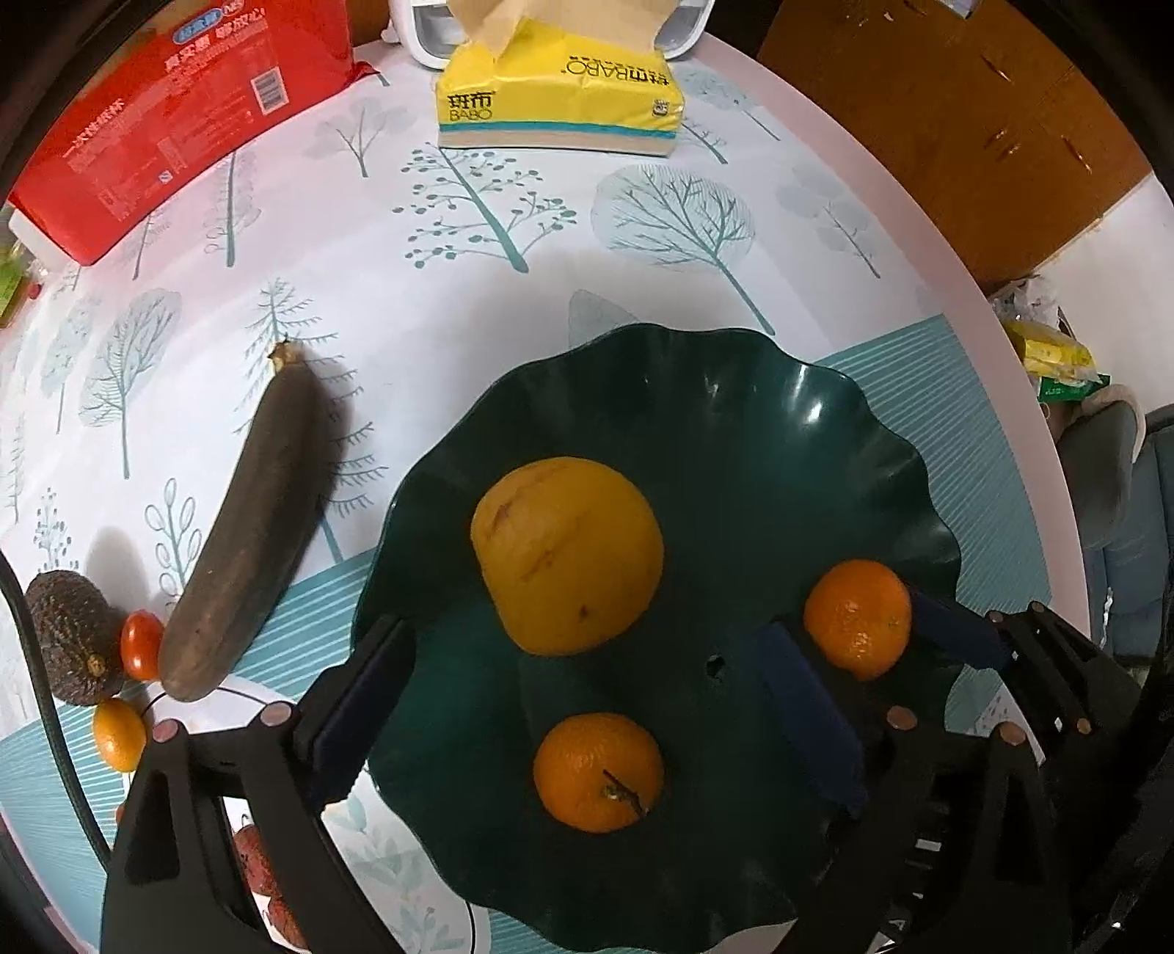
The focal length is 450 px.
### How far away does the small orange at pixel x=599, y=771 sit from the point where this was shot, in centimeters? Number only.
10.6

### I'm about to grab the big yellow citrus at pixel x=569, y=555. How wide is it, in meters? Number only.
0.046

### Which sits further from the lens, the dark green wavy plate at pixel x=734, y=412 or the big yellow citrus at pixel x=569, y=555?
dark green wavy plate

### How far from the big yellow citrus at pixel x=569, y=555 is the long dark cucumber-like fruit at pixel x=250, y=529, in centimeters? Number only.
10.3

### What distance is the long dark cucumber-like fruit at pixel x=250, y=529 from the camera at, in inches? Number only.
4.5

